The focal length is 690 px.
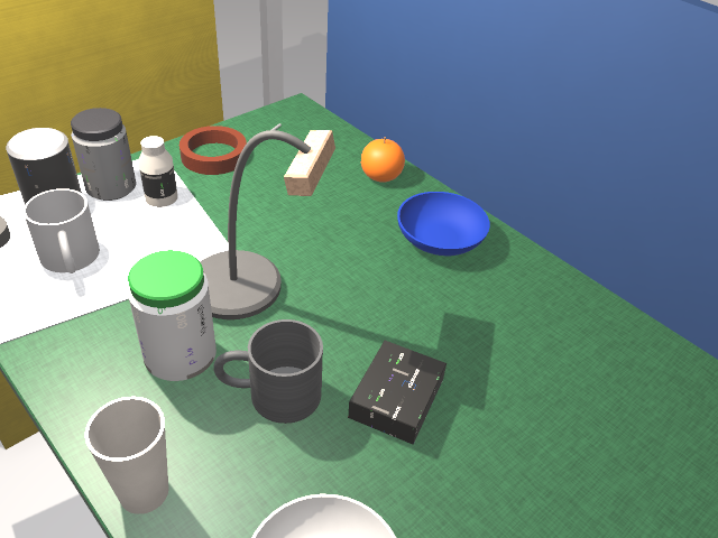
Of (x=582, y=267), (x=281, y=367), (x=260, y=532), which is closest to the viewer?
(x=260, y=532)

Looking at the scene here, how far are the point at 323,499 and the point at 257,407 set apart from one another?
0.14 m

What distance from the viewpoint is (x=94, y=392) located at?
2.409ft

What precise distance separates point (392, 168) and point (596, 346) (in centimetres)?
38.7

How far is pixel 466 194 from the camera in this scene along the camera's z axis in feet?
3.70

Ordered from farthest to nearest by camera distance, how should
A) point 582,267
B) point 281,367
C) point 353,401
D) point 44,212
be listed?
point 582,267 → point 44,212 → point 281,367 → point 353,401

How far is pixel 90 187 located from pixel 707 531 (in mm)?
851

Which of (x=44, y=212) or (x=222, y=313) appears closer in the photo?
(x=222, y=313)

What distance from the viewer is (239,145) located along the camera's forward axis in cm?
106.1

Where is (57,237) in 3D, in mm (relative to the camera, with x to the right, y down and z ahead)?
(-361, -38, 825)

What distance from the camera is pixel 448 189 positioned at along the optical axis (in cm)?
104.6

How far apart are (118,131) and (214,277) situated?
0.25 m

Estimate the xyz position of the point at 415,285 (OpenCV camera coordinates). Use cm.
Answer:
(7.3, 2.1, 88.7)

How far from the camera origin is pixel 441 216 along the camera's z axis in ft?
3.23

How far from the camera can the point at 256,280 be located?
2.778 ft

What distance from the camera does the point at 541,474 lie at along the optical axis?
692 millimetres

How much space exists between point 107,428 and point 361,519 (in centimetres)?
24.2

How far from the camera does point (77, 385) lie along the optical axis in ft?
2.43

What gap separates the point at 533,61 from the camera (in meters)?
0.92

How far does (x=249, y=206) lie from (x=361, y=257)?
189 mm

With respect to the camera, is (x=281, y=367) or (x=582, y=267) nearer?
(x=281, y=367)

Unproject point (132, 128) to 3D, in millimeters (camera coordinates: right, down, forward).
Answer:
(-457, -285, 1391)

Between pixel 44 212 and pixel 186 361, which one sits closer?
pixel 186 361
